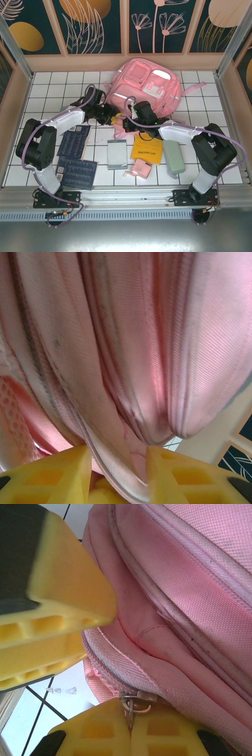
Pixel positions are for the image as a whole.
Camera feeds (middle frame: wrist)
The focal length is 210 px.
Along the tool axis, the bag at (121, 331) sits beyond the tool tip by 0.8 cm.
